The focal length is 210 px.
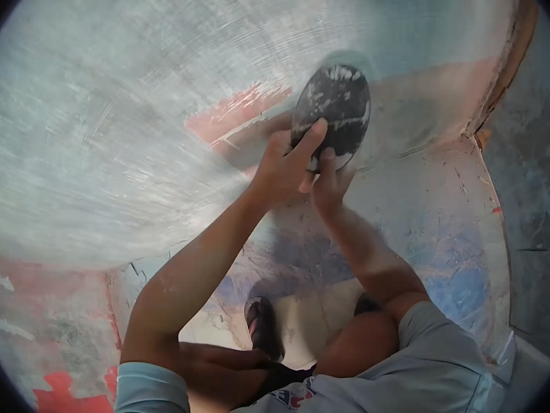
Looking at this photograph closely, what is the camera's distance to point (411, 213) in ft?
1.78

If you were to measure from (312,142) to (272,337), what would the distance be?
633mm

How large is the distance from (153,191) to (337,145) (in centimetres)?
41.3

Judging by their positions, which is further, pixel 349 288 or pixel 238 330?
pixel 238 330

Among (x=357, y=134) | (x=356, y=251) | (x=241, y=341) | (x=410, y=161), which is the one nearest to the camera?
(x=357, y=134)

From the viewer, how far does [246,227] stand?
26.9 cm

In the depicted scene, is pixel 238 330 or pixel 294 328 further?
pixel 238 330

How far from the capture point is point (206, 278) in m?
0.25

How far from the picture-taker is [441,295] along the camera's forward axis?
447mm

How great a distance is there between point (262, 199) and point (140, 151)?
9.83 inches

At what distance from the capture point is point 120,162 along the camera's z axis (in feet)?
1.02

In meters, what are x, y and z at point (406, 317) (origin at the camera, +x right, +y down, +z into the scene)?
(0.181, 0.155, 0.221)

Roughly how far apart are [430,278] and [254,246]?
23.54 inches

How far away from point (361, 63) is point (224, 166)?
333 mm

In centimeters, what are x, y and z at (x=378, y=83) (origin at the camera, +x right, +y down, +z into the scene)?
(18.1, -21.3, 29.2)

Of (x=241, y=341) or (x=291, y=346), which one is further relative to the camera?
(x=241, y=341)

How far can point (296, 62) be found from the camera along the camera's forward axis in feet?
0.79

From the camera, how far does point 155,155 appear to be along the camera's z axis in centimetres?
34.1

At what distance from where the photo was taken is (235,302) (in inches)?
27.75

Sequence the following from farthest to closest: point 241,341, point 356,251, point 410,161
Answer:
point 241,341 → point 410,161 → point 356,251

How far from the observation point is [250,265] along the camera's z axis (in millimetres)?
719

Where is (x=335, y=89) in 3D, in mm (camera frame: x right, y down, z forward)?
(71, -136, 212)

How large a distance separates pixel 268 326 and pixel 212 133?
1.968 ft
